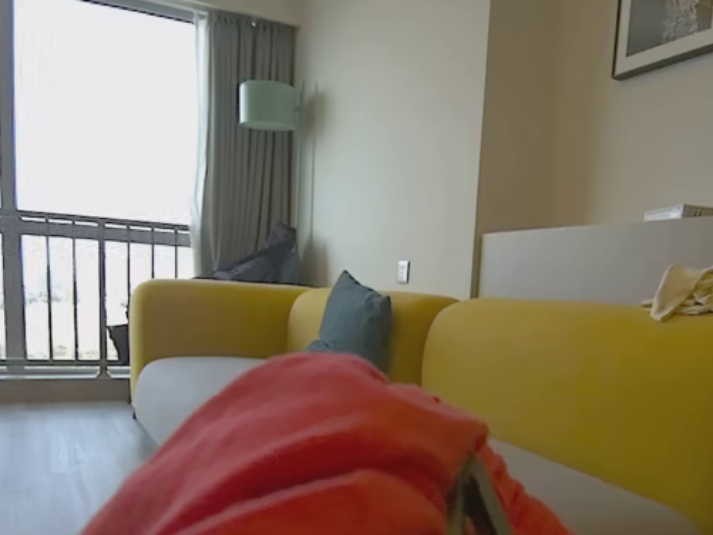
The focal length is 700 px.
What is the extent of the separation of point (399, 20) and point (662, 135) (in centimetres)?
128.7

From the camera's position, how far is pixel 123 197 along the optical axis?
364.8 centimetres

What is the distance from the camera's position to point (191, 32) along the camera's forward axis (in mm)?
3787

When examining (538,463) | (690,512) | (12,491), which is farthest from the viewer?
(12,491)

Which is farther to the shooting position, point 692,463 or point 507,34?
point 507,34

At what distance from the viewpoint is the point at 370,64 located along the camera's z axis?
3051mm

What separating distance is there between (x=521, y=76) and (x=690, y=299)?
4.318 ft

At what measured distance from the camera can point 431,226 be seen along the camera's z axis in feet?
8.117

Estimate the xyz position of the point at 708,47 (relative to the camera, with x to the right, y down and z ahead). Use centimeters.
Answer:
(88.7, -55.3, 177.5)

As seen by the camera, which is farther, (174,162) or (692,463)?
(174,162)

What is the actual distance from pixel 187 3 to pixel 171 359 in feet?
6.023

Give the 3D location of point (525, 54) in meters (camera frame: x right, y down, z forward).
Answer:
(0.547, -0.676, 2.316)

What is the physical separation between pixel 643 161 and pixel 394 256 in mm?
1049

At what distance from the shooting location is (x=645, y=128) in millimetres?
1955

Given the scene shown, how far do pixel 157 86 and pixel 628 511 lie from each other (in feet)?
10.829

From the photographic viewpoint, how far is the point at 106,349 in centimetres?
361.6

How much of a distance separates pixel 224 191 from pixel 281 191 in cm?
29.4

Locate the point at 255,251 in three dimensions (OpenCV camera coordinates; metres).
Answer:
(-0.497, -0.070, 3.595)

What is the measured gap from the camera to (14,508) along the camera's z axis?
1.942 meters

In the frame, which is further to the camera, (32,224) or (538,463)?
(32,224)

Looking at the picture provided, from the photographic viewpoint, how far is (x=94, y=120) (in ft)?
11.819

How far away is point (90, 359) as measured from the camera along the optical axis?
3.593 metres

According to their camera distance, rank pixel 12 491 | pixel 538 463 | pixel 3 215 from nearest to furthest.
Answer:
pixel 538 463
pixel 12 491
pixel 3 215
